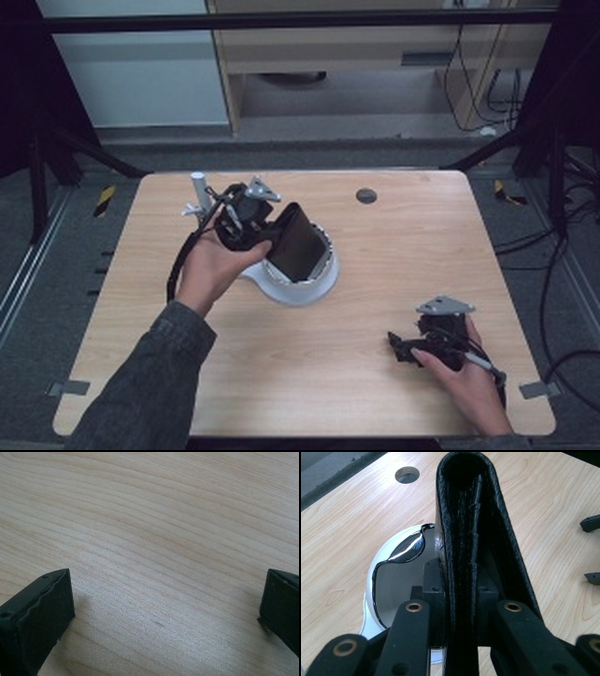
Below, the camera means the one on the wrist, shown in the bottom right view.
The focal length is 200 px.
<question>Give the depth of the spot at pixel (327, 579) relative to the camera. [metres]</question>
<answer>I'd say 0.292 m.</answer>
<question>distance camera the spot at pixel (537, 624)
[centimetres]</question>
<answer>Somewhere near 6.5 cm.</answer>
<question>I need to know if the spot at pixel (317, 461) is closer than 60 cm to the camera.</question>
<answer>No</answer>
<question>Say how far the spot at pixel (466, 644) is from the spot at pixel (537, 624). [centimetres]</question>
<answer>Roughly 2.9 cm in a straight line.</answer>
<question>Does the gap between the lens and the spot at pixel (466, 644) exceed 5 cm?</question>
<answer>Yes</answer>
